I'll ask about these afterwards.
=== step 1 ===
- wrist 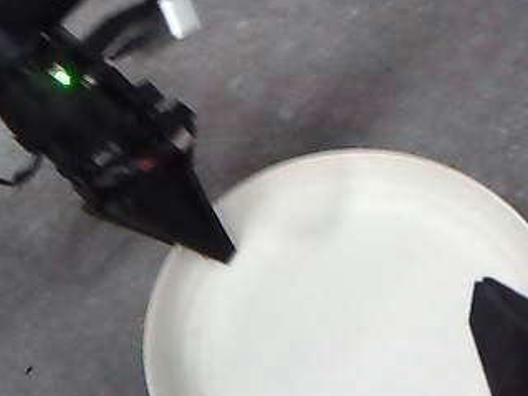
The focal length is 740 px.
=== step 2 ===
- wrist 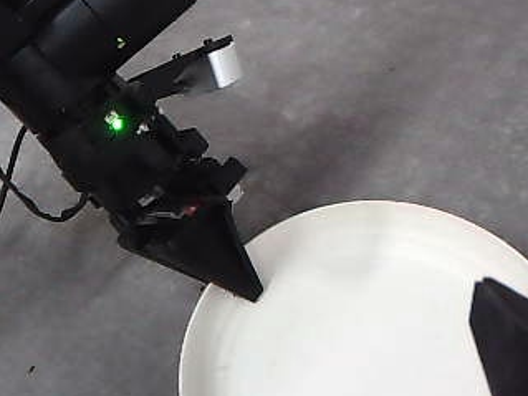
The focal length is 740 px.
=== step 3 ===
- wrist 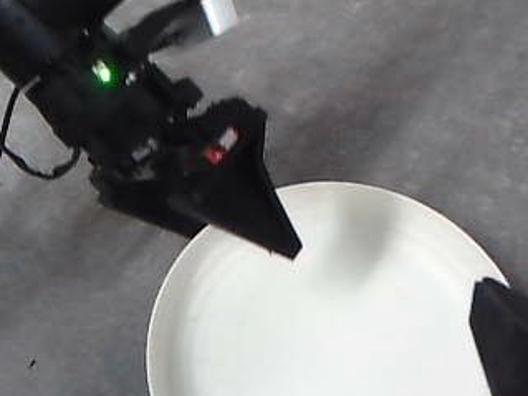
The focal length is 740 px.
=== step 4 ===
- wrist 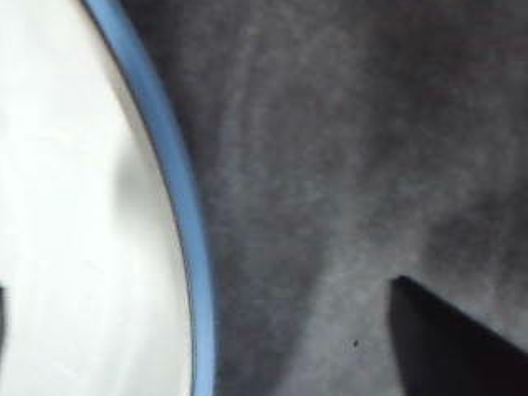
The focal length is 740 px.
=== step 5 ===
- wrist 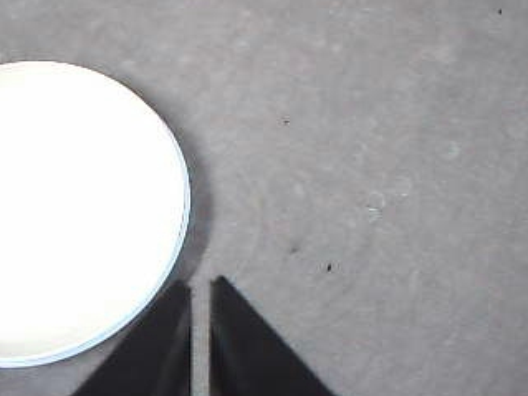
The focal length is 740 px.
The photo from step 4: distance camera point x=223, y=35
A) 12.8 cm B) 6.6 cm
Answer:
A)
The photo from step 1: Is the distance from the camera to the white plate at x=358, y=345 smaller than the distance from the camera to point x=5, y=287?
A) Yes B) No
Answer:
A)
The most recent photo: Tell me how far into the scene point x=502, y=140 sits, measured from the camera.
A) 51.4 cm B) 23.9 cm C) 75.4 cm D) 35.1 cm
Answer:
A)
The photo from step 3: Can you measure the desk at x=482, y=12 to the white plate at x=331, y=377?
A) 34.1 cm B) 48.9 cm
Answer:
A)
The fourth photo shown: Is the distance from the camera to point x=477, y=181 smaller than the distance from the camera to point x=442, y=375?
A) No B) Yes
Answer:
A)
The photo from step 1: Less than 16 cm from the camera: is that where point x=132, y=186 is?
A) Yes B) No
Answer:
B)
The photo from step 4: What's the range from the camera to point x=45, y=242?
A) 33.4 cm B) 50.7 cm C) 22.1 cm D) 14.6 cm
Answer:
D)
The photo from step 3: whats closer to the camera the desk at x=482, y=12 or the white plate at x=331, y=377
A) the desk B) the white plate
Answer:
B)
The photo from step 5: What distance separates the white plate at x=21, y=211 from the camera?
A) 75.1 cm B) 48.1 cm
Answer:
B)
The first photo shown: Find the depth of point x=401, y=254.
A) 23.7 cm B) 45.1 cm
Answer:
B)
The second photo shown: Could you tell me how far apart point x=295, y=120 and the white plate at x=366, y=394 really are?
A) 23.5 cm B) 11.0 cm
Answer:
A)
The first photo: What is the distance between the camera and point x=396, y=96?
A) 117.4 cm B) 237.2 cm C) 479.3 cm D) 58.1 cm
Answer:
D)
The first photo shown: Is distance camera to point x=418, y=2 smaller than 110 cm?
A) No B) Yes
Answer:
B)
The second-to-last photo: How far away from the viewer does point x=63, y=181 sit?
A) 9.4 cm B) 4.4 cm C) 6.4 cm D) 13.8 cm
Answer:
D)
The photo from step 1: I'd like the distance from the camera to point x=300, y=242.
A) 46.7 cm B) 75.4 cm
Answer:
A)
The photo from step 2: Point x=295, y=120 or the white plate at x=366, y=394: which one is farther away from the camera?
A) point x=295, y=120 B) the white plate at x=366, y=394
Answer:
A)
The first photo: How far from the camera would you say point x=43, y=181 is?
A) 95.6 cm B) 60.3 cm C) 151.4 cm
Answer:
B)
